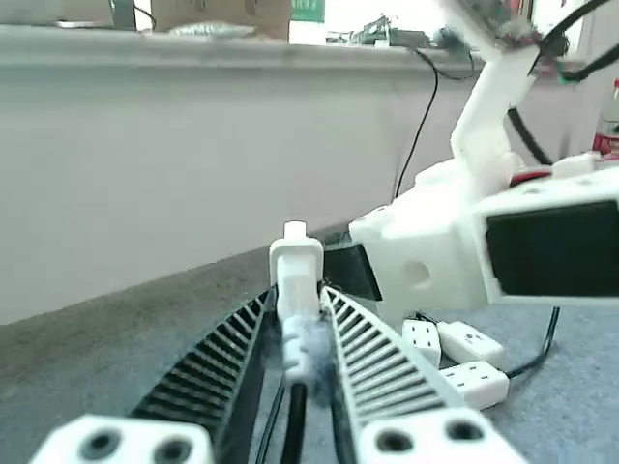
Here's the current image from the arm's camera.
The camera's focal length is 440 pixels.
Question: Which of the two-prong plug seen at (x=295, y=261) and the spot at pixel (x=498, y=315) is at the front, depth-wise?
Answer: The two-prong plug seen at (x=295, y=261).

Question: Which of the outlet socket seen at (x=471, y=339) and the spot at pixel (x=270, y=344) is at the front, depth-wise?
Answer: The spot at pixel (x=270, y=344).

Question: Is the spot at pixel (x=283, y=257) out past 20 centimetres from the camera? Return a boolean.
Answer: False

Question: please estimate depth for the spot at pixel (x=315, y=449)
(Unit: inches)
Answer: About 11.1 inches.

